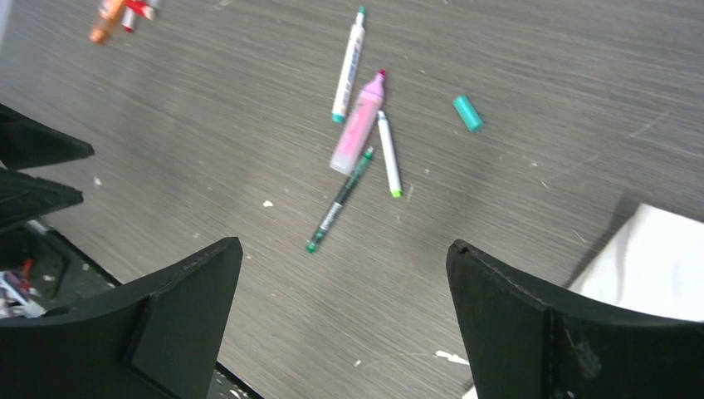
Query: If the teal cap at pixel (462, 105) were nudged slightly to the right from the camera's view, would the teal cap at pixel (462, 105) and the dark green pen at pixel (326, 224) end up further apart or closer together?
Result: Further apart
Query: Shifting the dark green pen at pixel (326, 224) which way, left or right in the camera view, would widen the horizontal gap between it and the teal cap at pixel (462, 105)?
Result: Left
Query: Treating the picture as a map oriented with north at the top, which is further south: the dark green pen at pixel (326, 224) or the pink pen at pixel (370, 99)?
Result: The dark green pen
